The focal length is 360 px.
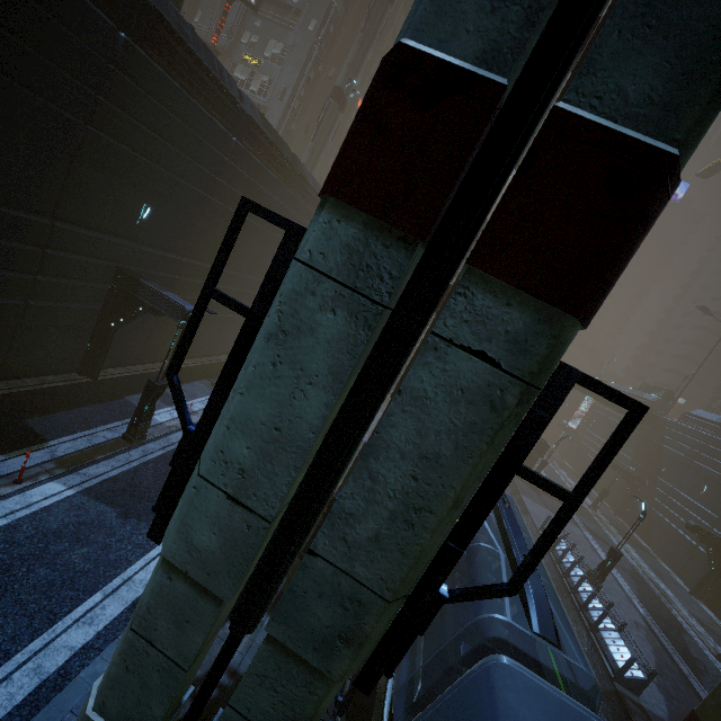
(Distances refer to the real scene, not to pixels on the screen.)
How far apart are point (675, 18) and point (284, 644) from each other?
5.26m

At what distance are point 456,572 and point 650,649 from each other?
1615 centimetres

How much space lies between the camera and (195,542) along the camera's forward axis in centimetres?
317

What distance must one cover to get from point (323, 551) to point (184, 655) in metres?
1.86

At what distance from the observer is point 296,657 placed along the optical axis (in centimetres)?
311

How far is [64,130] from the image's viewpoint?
10500 mm

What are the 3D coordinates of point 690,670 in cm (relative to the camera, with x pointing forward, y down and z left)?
(1731, 1490, -1582)

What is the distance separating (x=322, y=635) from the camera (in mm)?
2984

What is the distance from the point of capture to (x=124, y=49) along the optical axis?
35.4 feet

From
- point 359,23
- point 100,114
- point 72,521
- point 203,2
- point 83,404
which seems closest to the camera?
point 72,521

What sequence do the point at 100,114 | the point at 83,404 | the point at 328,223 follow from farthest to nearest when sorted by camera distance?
the point at 83,404 > the point at 100,114 > the point at 328,223

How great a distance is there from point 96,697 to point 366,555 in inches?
136

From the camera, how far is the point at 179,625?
335cm

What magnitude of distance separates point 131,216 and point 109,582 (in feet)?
41.1

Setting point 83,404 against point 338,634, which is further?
point 83,404

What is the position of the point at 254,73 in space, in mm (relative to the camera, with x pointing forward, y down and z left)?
(33500, -26643, 9893)

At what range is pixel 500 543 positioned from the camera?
11.1 m

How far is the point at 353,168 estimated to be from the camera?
8.48ft

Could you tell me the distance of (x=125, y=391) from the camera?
15.7m

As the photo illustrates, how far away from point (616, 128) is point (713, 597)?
130 ft

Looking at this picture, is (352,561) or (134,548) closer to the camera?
(352,561)

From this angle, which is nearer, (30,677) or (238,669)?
(30,677)

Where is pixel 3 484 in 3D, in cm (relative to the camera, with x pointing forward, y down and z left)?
(924, 319, 914)
